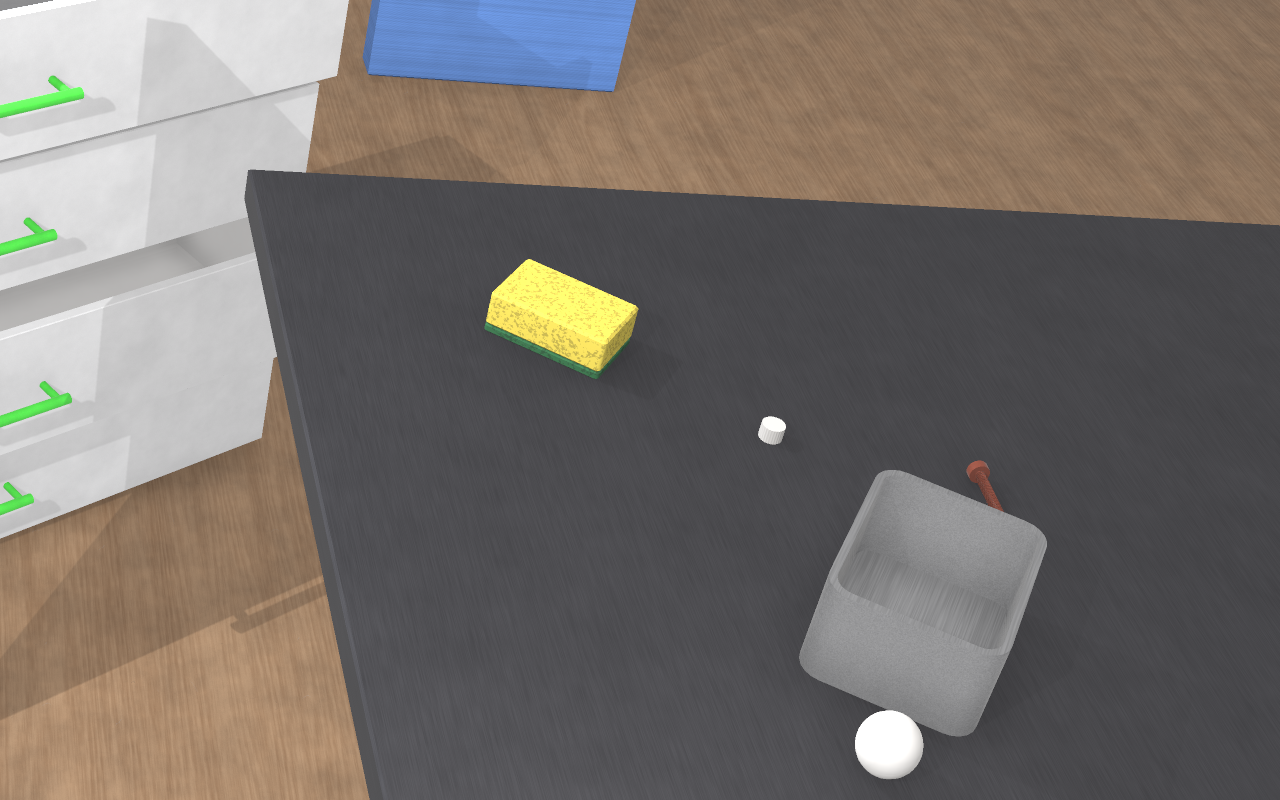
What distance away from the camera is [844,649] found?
1279mm

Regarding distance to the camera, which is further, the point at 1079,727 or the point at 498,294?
the point at 498,294

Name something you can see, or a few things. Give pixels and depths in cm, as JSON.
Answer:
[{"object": "sponge", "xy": [561, 318], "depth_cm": 149.0}, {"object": "cap", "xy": [772, 430], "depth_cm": 147.8}]

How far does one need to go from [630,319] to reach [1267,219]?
2298mm

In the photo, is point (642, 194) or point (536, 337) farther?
point (642, 194)

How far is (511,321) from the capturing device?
1503mm

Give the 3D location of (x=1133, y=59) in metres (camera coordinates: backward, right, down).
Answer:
(-3.945, 0.922, -0.636)

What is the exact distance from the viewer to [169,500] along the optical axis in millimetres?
2369

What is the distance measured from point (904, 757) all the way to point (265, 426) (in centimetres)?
143.6

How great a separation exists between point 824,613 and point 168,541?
47.85 inches

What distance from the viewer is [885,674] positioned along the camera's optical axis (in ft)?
4.192

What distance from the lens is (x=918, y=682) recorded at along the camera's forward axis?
1.272m

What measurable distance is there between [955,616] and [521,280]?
396mm

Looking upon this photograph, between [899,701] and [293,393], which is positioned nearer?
[899,701]

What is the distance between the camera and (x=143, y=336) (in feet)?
7.023

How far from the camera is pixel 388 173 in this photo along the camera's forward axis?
303.1 centimetres

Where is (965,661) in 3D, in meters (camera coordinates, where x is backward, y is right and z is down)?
(-1.252, 0.193, 0.155)

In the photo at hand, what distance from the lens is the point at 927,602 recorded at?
1378 millimetres
